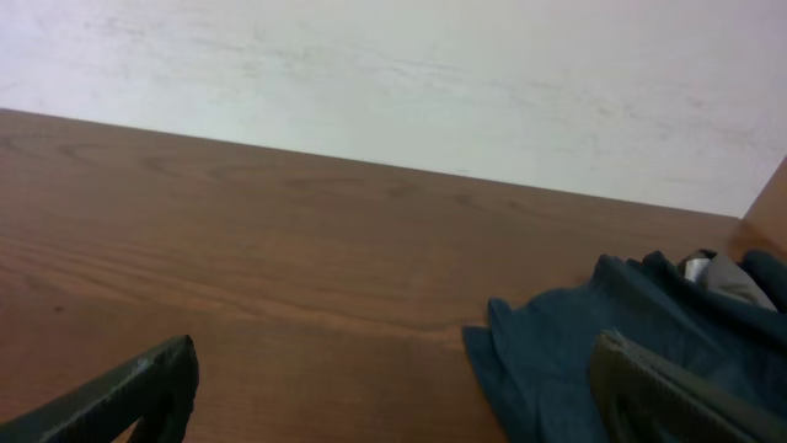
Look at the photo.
gripper lateral delta to the navy cloth near <719, 336> - right by 26.7 cm
the navy cloth near <719, 336> offset from the jaw tips along pointing direction - 18.3 cm
